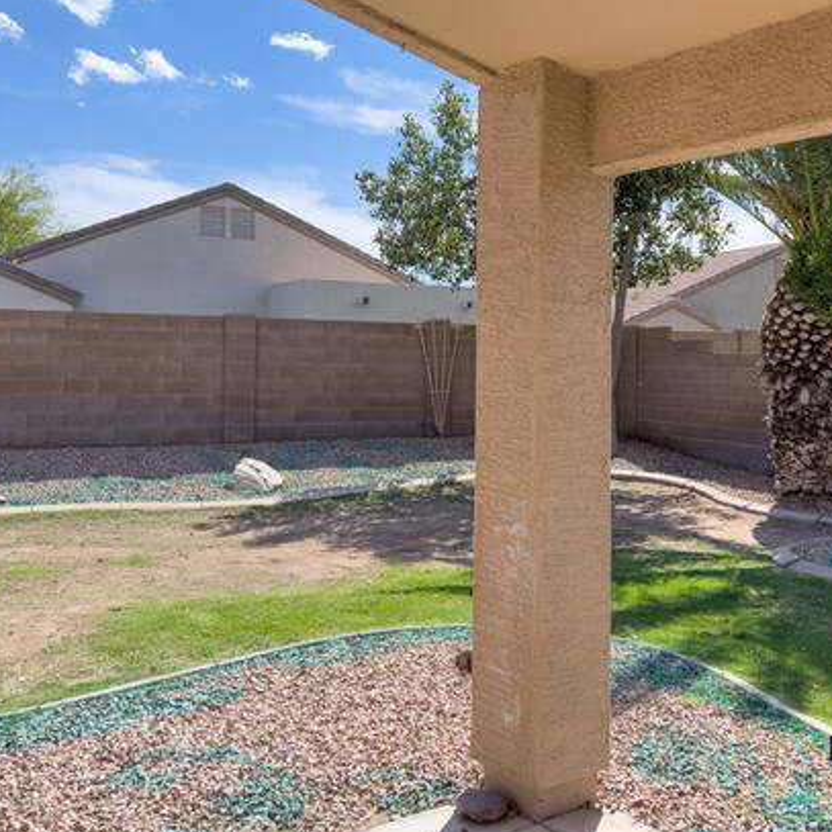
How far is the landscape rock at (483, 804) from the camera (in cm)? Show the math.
Edge pixels: (455, 804), (511, 809)
True span ≈ 17.6 cm
Span in pixels = √((511 − 455)² + (809 − 804)²) = 56 px
Focal length ≈ 870 px
Distance from the camera = focal length × true span / span in pixels = 870 × 17.6 / 56 = 273.4 cm
